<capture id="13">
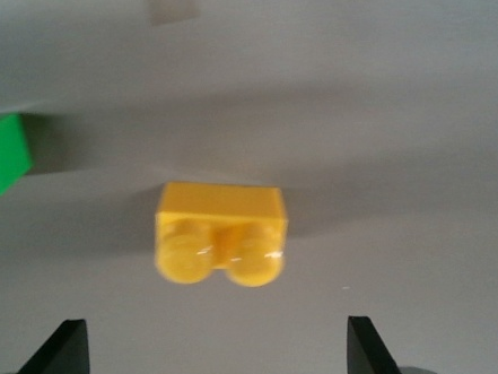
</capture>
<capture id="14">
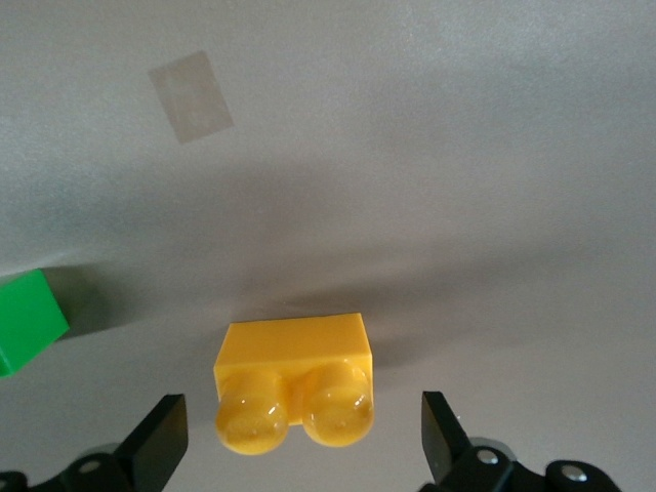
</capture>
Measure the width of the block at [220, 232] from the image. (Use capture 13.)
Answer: 4.5 cm
